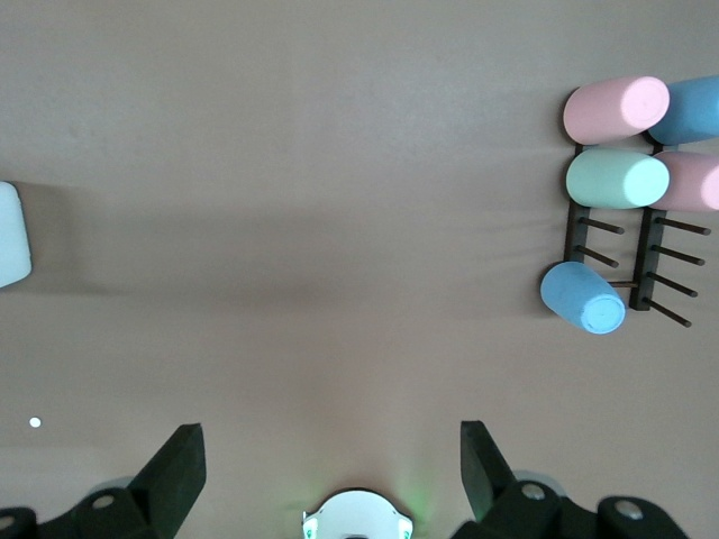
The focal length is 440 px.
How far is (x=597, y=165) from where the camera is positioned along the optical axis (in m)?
0.53

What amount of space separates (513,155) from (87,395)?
75.0 cm

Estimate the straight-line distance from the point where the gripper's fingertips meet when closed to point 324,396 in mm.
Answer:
549

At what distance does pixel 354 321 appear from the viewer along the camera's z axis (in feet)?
2.15

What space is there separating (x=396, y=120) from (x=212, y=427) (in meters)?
0.56

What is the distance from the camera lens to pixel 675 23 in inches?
21.25

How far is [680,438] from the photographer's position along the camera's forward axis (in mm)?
707

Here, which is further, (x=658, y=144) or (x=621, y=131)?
(x=658, y=144)

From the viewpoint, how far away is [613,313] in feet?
1.69

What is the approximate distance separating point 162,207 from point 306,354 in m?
0.30

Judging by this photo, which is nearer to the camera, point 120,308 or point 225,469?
point 120,308

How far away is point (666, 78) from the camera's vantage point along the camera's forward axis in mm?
558

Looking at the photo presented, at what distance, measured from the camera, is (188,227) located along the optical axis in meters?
0.62

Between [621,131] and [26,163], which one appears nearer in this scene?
[621,131]

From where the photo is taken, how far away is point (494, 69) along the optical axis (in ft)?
1.83

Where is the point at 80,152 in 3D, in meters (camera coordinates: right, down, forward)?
(-0.386, -0.163, 0.590)

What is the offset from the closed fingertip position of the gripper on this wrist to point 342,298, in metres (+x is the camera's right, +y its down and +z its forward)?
(-0.019, -0.020, 0.482)

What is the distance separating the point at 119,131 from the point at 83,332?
31.2 cm

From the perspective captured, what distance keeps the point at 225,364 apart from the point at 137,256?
0.21 m

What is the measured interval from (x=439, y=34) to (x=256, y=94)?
9.75 inches

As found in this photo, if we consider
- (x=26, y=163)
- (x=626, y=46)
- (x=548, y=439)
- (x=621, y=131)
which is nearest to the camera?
(x=621, y=131)

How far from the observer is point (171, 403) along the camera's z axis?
0.70 meters

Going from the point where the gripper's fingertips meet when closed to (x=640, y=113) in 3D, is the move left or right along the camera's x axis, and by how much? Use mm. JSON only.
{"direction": "right", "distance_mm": 306}

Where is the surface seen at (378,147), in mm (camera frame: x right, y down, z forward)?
(21, -167, 586)

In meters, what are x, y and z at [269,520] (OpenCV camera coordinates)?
(-0.164, 0.440, 0.761)

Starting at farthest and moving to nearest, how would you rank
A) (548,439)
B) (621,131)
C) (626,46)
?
(548,439) → (626,46) → (621,131)

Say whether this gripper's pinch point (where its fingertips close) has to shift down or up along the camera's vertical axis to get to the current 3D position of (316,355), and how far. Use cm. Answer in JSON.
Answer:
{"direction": "down", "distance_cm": 7.0}
